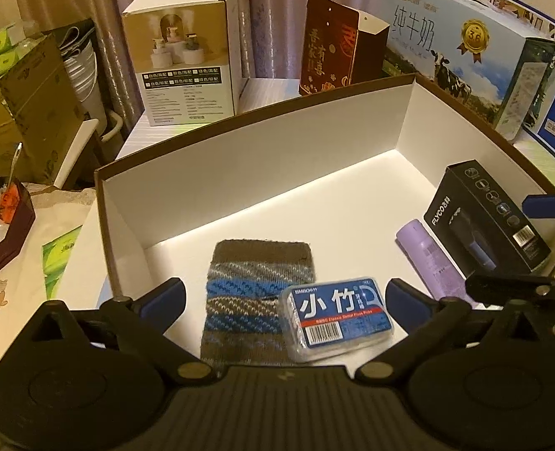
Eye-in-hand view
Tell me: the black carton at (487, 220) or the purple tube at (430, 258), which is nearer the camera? the black carton
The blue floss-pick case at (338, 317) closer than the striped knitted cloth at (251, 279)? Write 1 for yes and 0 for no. 1
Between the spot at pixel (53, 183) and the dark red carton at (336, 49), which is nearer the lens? the dark red carton at (336, 49)
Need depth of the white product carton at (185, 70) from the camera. about 35.4 cm
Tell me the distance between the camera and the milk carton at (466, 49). about 31.0 cm
